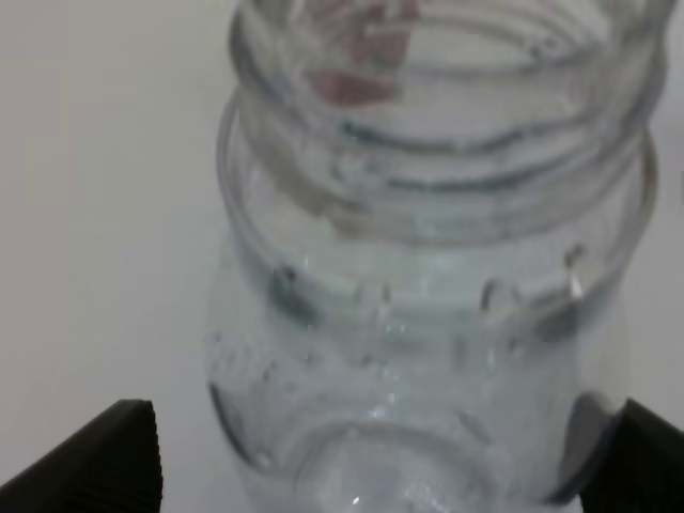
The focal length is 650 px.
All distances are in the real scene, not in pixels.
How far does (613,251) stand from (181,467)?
15.4 centimetres

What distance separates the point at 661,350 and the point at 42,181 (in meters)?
0.219

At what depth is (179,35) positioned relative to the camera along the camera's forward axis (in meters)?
0.315

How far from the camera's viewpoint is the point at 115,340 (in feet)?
0.644

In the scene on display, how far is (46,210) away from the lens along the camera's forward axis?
23.4cm

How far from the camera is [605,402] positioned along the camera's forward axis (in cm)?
18.3

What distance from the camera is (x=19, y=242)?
8.81 inches

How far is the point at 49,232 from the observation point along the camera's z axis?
8.93 inches

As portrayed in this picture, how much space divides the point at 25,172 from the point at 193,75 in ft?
0.279

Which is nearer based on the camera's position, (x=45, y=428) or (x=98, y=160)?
(x=45, y=428)

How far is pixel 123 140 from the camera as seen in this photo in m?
0.261

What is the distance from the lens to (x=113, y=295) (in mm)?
208

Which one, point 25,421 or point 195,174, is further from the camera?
point 195,174

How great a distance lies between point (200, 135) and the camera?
0.864 ft

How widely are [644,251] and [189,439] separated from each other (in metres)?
0.157

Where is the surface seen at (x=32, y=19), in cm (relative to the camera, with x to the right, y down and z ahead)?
(-15.3, -11.6, 32.6)

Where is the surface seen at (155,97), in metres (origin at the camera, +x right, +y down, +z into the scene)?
(-0.080, -0.067, 0.281)

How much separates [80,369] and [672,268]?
0.187 metres

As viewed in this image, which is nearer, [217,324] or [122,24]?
[217,324]

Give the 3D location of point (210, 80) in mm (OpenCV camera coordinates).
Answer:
(-58, -76, 290)

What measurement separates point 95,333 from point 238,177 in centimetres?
8.1
